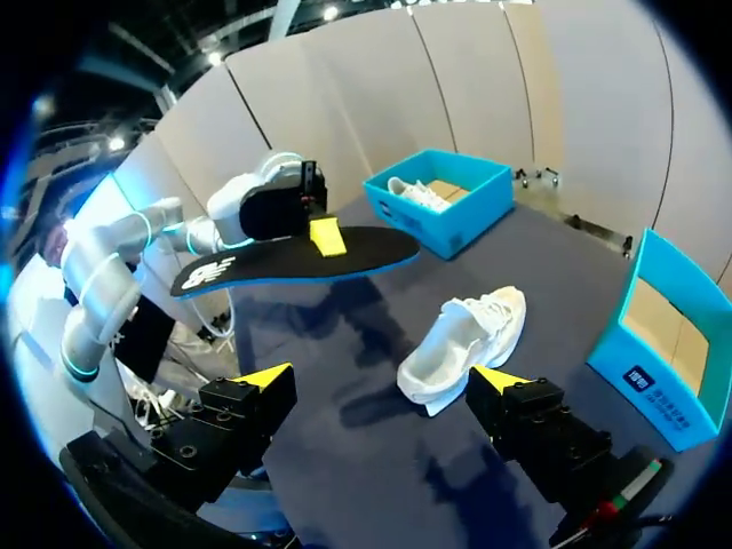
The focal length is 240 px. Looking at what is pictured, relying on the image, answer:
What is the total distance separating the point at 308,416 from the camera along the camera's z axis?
434 mm

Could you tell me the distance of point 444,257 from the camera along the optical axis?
600mm

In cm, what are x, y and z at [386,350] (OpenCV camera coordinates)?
(0.8, 14.4, 48.8)

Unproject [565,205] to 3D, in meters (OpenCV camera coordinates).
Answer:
(1.401, -0.582, 1.384)

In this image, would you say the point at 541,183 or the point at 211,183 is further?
the point at 541,183

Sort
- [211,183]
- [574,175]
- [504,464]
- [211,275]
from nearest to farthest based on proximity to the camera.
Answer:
[211,275] < [504,464] < [574,175] < [211,183]

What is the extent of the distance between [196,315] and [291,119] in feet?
6.360

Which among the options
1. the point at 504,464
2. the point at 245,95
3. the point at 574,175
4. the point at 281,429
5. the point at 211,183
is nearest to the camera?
the point at 504,464

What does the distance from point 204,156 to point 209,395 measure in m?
1.871

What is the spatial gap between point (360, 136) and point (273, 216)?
172.3 centimetres

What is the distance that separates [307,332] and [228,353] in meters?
1.779

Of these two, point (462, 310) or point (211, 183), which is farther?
point (211, 183)

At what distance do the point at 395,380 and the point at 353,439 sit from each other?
0.143 metres

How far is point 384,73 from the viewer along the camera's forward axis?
1323 millimetres

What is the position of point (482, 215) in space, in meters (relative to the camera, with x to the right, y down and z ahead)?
(0.260, -0.172, 0.575)

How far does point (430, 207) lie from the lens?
2.008 ft

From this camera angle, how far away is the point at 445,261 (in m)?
0.595

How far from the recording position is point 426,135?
5.707ft

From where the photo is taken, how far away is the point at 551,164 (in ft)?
5.724

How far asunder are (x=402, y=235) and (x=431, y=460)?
0.355 meters

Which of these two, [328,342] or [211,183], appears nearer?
[328,342]

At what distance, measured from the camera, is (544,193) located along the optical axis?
5.873ft

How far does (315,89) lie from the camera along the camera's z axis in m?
1.254
